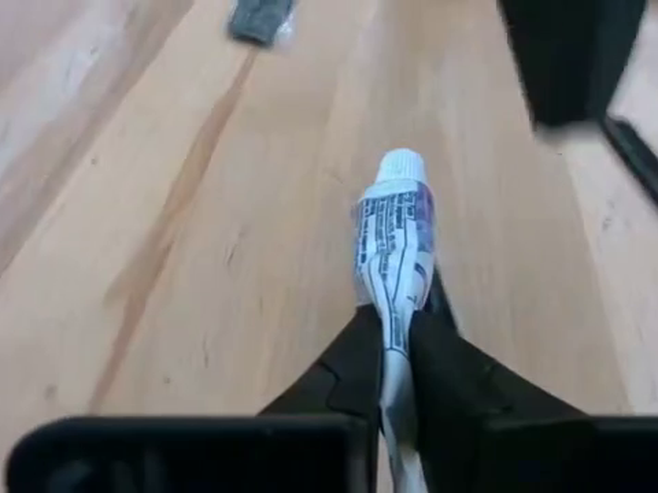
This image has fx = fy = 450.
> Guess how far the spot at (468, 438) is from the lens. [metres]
0.062 metres.
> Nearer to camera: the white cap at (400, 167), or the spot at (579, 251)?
The white cap at (400, 167).
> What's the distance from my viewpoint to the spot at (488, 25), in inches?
12.7 inches.
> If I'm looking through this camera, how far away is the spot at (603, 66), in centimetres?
7.0 centimetres.
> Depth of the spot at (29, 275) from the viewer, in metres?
0.152 metres.
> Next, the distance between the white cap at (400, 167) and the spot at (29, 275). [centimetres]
12.7 centimetres.
